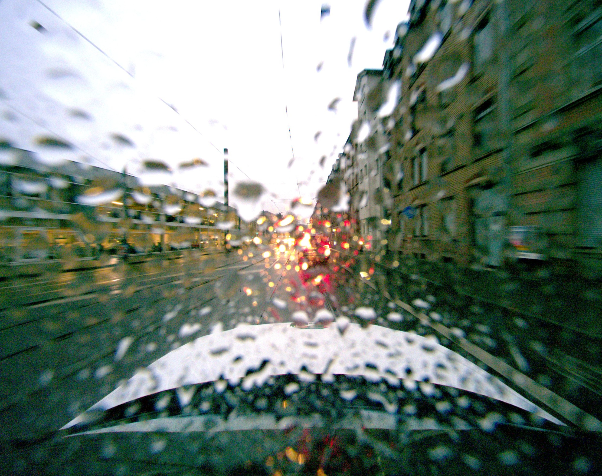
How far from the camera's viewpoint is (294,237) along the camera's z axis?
12.0m

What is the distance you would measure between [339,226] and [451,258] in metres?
31.5

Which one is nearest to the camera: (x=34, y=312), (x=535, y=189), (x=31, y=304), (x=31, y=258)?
(x=34, y=312)

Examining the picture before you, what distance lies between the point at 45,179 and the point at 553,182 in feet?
85.0

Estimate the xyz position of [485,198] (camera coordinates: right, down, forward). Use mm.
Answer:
(7458, -1554, 9313)

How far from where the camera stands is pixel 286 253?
39.2ft

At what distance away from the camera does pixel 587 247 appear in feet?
19.5

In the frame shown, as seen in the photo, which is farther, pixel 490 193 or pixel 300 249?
pixel 300 249

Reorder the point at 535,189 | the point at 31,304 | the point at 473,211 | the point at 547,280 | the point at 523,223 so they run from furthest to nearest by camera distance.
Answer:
the point at 473,211, the point at 523,223, the point at 535,189, the point at 547,280, the point at 31,304

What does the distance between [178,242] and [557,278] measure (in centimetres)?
2864

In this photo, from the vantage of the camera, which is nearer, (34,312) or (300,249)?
(34,312)

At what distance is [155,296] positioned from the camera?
5989mm

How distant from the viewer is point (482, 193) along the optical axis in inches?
368

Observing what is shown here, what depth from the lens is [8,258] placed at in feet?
45.6

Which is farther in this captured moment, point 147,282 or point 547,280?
point 147,282

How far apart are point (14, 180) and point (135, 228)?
7.85 m

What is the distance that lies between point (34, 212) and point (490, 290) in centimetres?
2411

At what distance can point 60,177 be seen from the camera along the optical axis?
16.4 meters

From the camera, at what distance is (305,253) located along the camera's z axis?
11992 millimetres

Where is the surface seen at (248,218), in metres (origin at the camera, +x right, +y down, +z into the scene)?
(-13.48, -4.25, 53.42)

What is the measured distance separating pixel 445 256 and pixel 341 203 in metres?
29.7

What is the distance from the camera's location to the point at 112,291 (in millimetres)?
6667

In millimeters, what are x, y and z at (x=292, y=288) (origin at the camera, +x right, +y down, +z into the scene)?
(-681, 2627, 11572)
